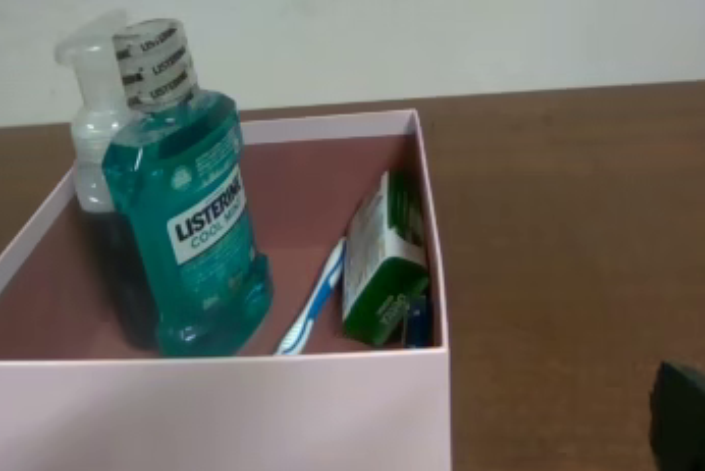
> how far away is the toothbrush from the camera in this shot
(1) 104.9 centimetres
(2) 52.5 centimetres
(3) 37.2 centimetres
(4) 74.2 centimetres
3
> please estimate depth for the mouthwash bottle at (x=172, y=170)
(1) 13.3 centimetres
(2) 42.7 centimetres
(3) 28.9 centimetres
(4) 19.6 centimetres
3
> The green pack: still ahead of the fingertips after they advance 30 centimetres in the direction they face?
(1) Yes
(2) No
2
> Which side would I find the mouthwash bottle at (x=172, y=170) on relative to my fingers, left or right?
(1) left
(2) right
1
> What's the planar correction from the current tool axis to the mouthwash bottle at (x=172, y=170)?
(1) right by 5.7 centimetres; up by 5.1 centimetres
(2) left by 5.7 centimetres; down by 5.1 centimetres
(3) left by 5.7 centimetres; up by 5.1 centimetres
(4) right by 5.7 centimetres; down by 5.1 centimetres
2
